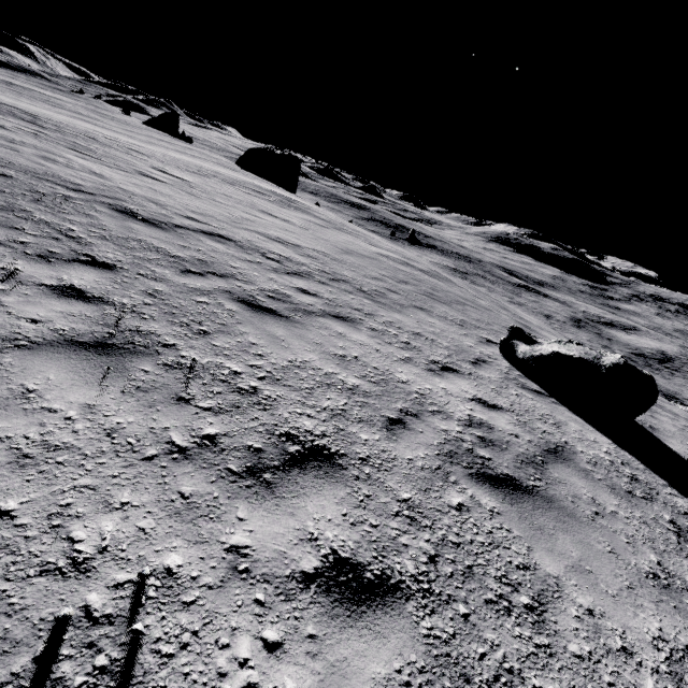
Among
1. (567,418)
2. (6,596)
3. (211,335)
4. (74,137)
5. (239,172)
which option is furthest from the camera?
(239,172)

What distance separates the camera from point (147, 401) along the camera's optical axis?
2863 mm

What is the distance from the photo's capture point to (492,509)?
11.0ft

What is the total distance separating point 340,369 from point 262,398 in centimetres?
146

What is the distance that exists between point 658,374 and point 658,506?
77792 mm

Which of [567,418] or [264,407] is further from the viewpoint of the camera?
[567,418]

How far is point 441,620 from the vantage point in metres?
2.19

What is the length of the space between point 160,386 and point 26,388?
0.89 m

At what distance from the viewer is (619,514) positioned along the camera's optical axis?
13.6 ft

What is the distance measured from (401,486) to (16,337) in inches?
142

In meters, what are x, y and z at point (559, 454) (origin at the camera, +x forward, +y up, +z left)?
(4.95, -1.59, -3.10)

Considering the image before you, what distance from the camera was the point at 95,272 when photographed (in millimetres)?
4492

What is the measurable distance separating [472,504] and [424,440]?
2.78 ft

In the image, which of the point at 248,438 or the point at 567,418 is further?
the point at 567,418

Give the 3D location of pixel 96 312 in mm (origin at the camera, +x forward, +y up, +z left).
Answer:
(3732, 344, 2689)

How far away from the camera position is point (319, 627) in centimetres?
189

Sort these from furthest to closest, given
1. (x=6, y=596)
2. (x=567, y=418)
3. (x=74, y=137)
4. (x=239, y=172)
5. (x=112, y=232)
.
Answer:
(x=239, y=172)
(x=74, y=137)
(x=567, y=418)
(x=112, y=232)
(x=6, y=596)

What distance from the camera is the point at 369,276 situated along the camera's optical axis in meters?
11.3

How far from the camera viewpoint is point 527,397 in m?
6.72

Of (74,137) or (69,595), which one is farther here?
(74,137)

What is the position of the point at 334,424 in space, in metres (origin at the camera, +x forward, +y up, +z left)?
(3.56, -0.83, 0.09)

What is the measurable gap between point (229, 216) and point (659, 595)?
40.4ft

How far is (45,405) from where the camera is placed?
246cm
